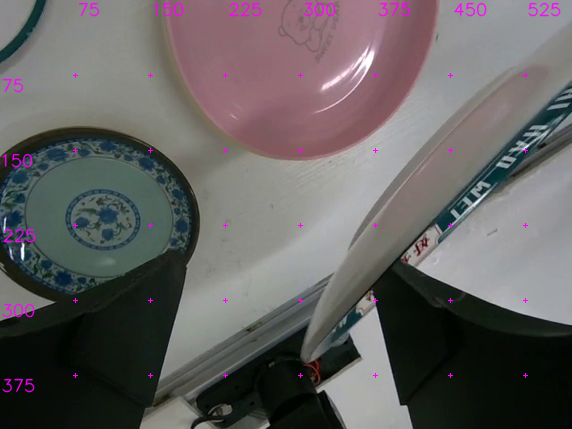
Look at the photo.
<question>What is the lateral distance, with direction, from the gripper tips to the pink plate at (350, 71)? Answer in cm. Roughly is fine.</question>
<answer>6 cm to the right, approximately.</answer>
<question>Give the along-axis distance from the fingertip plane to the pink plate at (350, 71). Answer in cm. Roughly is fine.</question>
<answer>I'd say 20 cm.</answer>
